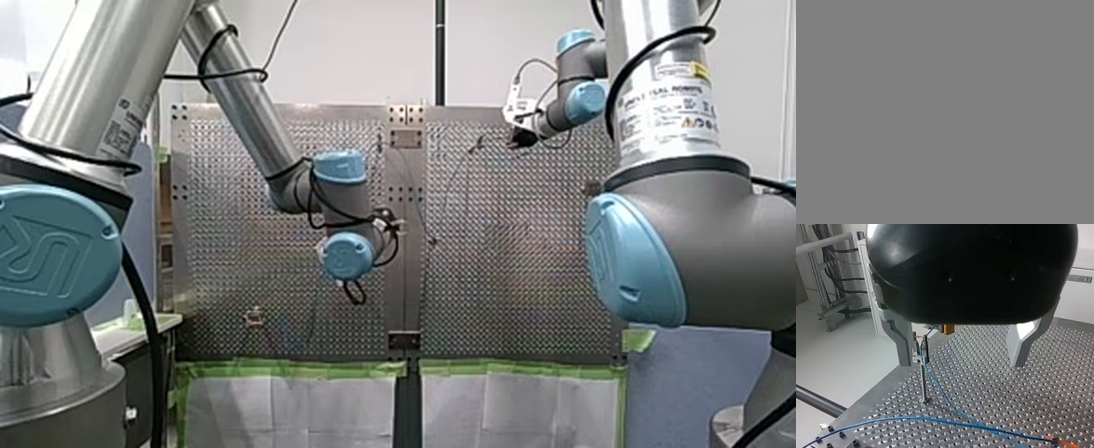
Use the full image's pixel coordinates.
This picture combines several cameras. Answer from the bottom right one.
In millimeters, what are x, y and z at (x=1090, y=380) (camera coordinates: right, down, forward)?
(332, 101, 654)

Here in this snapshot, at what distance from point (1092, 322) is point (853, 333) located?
172.9 cm

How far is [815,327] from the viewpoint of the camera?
2407 mm

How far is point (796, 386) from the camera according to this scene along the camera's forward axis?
27.55 inches

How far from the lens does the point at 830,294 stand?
238.9cm

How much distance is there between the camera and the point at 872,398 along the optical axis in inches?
24.45

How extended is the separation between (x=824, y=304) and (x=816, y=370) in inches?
22.91

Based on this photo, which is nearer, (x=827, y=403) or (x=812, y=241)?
(x=827, y=403)

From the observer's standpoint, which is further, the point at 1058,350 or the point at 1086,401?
the point at 1058,350

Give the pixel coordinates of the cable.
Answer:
(948,404)

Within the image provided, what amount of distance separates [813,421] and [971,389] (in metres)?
1.253

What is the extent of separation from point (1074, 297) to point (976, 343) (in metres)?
0.720

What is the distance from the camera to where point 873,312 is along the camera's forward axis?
211.4 cm

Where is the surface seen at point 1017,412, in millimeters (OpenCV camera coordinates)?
(149, 155, 577)

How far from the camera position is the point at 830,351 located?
2.080 metres

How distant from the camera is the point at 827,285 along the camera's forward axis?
234.2 centimetres

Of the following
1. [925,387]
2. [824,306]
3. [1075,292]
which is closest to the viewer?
[925,387]

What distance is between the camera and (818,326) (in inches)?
95.14

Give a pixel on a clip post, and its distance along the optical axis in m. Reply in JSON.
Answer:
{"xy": [924, 374], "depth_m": 0.573}
